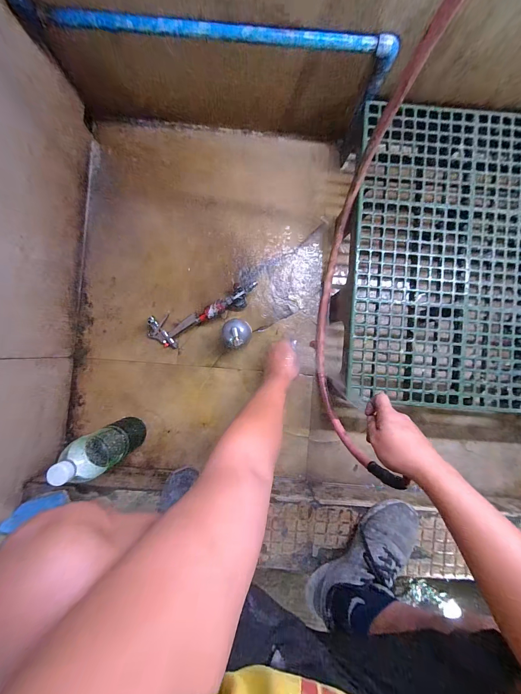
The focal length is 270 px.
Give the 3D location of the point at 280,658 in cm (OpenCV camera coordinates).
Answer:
(2.4, 36.7, 31.7)

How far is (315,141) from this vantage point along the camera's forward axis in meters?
0.697

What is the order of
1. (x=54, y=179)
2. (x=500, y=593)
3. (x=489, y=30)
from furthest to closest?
(x=54, y=179)
(x=489, y=30)
(x=500, y=593)

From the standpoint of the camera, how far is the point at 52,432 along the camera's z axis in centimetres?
63.7

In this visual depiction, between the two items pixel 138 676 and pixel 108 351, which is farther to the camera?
pixel 108 351

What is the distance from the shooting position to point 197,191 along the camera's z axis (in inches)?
27.03

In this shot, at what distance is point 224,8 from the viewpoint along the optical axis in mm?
439

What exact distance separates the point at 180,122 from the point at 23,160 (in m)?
0.373

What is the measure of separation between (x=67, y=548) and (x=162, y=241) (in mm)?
650

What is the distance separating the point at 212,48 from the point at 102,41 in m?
0.215

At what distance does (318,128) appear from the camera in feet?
2.174

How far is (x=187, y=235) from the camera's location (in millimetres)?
683

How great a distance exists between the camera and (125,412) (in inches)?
26.63

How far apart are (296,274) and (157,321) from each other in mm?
369

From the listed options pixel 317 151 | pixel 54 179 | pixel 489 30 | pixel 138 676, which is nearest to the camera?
pixel 138 676

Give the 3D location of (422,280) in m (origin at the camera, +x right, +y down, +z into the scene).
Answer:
(0.331, -0.135, 0.550)

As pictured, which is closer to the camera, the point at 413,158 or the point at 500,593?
the point at 500,593

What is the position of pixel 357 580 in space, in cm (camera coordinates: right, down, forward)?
(18.0, 43.3, 49.9)

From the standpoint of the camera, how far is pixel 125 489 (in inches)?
22.83

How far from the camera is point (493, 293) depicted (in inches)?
21.77

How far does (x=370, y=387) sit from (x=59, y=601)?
51.4cm

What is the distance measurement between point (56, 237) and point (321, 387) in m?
0.691
